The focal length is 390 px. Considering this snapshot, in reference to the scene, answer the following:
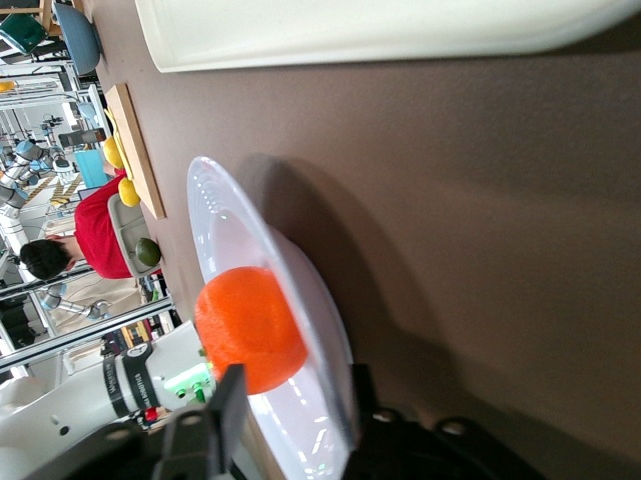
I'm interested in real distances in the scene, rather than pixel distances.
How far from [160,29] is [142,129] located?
35.9 centimetres

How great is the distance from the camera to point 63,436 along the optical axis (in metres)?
0.621

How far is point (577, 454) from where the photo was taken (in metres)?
0.100

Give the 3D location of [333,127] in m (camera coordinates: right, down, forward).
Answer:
(0.004, -0.045, 0.151)

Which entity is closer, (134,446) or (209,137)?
(134,446)

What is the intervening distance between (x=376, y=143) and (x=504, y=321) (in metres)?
0.069

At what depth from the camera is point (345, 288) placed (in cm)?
18.3

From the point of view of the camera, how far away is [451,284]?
0.397ft

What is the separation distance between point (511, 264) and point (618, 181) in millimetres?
33

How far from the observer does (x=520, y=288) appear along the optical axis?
99mm

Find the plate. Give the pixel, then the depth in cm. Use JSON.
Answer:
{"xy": [291, 290], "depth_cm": 14.3}

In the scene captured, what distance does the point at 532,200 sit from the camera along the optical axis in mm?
89

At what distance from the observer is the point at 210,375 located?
28.85 inches

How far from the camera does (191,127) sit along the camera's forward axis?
346mm

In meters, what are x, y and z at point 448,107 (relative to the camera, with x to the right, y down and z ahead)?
(0.033, -0.035, 0.101)

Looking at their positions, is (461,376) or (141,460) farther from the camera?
(461,376)

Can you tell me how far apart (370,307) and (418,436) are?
0.207ft

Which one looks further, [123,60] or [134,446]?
[123,60]
